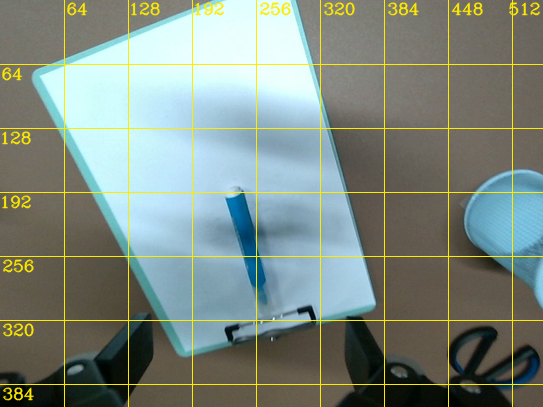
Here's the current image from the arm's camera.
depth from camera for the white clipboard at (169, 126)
That's 280 mm.
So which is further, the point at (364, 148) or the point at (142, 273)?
Farther: the point at (142, 273)
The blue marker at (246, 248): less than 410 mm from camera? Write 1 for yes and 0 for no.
1
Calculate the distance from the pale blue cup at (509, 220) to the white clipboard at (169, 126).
Straight line: 298 mm.
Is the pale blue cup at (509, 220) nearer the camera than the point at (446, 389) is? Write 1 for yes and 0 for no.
0
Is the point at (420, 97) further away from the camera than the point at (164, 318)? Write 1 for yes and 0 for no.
0
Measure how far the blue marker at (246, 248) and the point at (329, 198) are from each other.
The distance is about 89 mm.
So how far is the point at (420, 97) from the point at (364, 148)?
The distance is about 60 mm.
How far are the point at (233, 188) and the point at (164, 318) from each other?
They're about 165 mm apart.
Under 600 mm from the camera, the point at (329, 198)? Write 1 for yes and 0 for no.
1
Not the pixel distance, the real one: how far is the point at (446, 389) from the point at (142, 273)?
Just about 294 mm.
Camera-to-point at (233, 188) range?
Around 296 mm.
